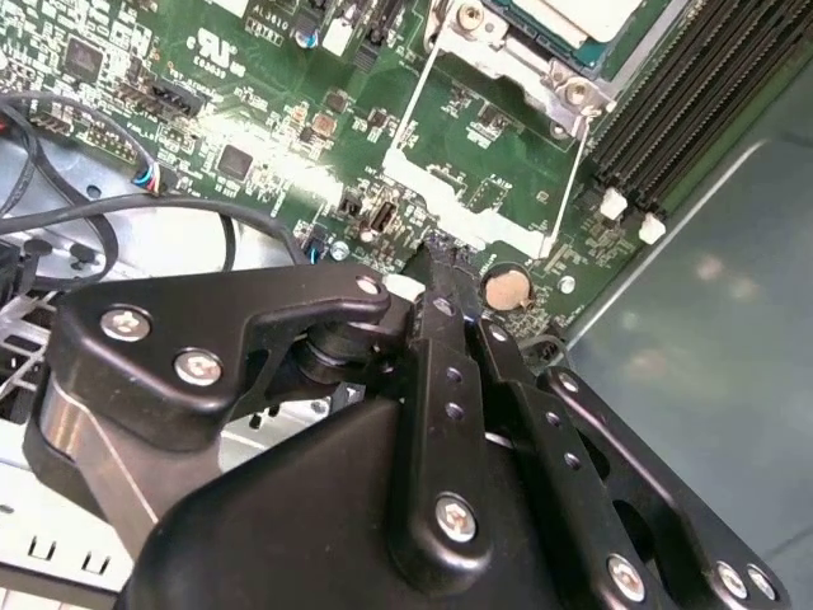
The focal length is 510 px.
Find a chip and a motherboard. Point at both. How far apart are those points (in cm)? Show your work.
Chip: pixel (235, 162), depth: about 19.2 cm
Motherboard: pixel (540, 132), depth: about 18.9 cm
Offset in the image plane: about 11.6 cm
Depth offset = 19.2 - 18.9 = 0.3 cm
Straight-line distance = sqrt(offset in the image plane^2 + depth offset^2) = sqrt(11.6^2 + 0.3^2) = 11.6 cm
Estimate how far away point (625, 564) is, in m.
0.068
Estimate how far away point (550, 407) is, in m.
0.099
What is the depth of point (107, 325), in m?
0.068
